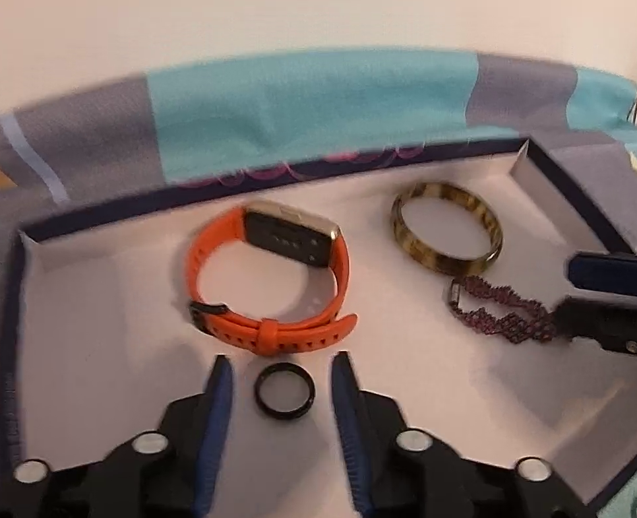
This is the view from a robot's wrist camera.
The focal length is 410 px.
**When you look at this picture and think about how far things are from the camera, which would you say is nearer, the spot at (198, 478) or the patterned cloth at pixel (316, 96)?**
the spot at (198, 478)

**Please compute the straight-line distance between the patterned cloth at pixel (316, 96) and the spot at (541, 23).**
0.256 m

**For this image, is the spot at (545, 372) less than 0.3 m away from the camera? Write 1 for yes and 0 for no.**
1

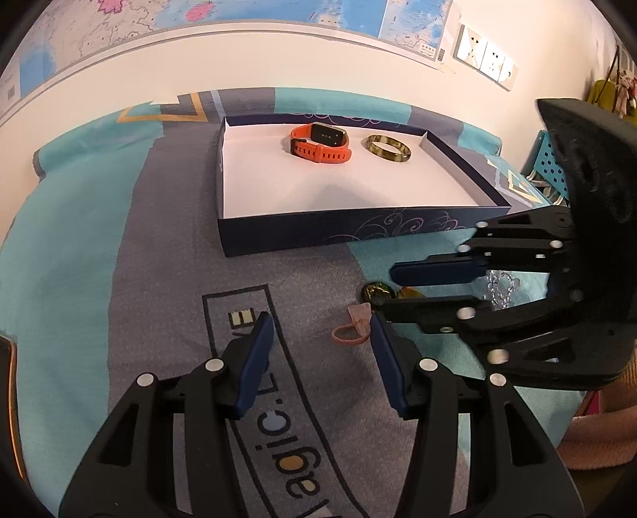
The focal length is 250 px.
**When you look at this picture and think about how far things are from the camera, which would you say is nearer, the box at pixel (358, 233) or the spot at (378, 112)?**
the box at pixel (358, 233)

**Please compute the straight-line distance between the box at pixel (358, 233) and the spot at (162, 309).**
0.137 m

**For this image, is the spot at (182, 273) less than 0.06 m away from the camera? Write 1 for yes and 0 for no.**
0

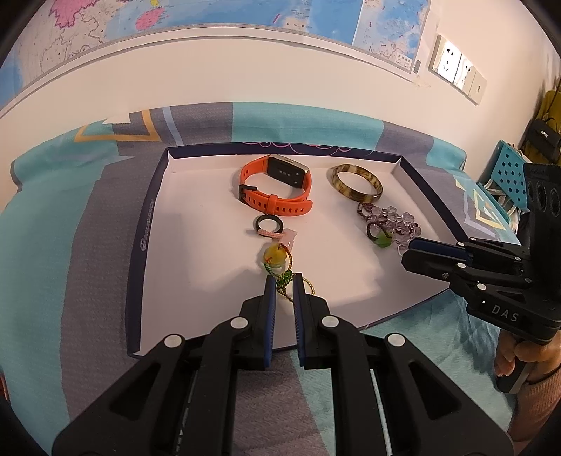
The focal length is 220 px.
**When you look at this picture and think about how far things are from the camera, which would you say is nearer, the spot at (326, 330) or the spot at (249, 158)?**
the spot at (326, 330)

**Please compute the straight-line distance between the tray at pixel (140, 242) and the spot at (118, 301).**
0.047 m

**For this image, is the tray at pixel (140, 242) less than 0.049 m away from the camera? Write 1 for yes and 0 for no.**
0

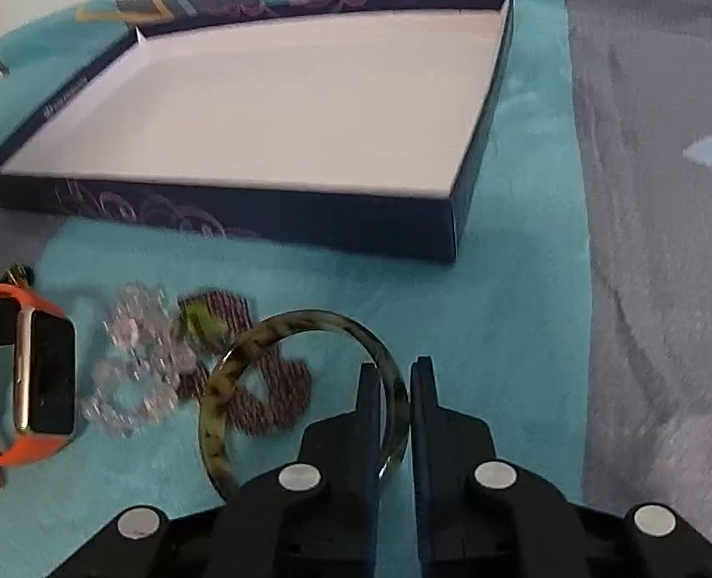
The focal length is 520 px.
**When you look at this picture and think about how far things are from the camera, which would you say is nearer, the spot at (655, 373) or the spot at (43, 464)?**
the spot at (655, 373)

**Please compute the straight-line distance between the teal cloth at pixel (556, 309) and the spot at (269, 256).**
0.107 m

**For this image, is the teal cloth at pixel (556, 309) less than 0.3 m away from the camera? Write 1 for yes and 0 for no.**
1

